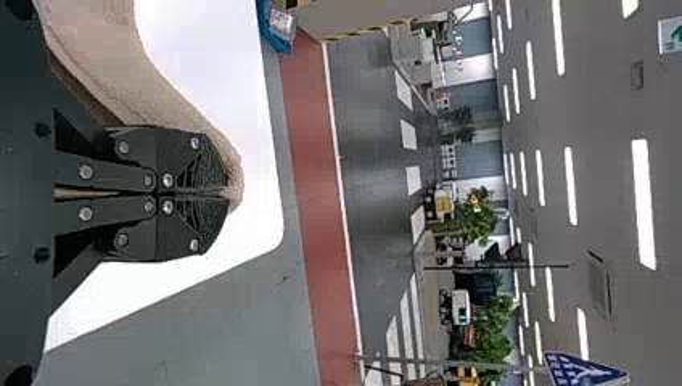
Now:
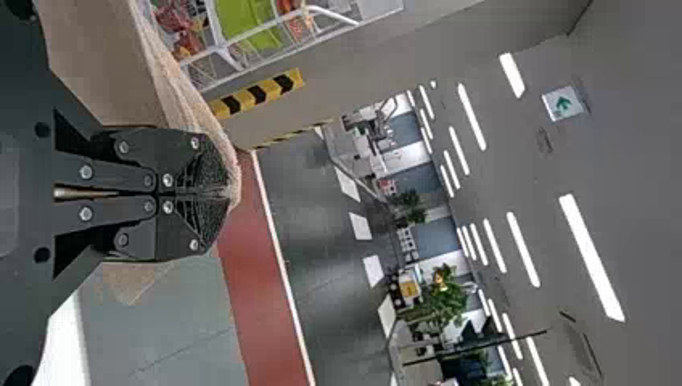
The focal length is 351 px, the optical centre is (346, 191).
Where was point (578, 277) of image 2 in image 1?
[621, 222]
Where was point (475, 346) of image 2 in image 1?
[492, 266]
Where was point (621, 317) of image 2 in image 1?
[653, 266]
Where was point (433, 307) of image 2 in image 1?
[462, 225]
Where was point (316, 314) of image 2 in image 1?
[359, 208]
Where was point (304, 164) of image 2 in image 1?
[366, 63]
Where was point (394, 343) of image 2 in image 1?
[420, 249]
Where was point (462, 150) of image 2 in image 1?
[534, 71]
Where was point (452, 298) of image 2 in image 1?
[482, 220]
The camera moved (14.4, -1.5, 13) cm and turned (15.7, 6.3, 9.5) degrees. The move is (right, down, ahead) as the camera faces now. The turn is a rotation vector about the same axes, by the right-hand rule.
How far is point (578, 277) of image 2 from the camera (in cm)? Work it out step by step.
Same point in image 1: (621, 222)
Lens distortion: small
With the camera's turn undone = (621, 222) rotated by (-15.7, -6.3, -9.5) degrees = (583, 274)
Parallax in x = 583 - 578 = 5 px, too small to triangulate
Depth: about 395.4 cm
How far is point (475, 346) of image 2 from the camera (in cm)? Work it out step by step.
Same point in image 1: (492, 266)
Lens distortion: small
With the camera's turn undone = (492, 266) rotated by (-15.7, -6.3, -9.5) degrees = (478, 345)
Parallax in x = 478 - 475 = 3 px, too small to triangulate
Depth: about 575.2 cm
